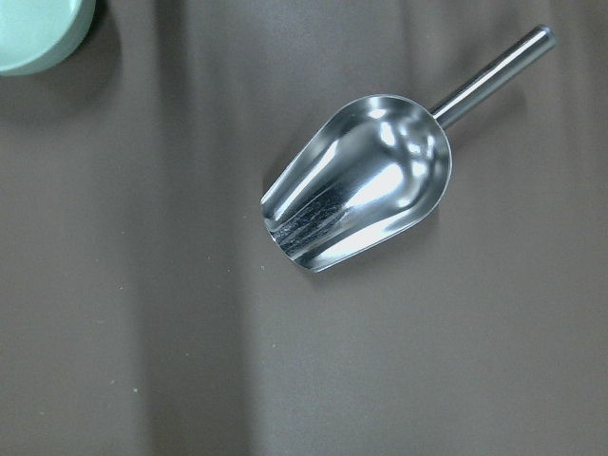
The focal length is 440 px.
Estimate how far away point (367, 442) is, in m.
0.353
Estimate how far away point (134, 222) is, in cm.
35.3
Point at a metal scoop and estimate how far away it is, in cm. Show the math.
Location: (360, 181)
Edge pixels: (372, 96), (450, 174)
Span in the image = √((450 - 372)² + (174 - 96)²) = 110 px
Actual span ≈ 7.8 cm
Depth = focal length · actual span / span in the image = 440 · 7.8 / 110 = 31.2 cm
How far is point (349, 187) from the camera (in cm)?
33.0
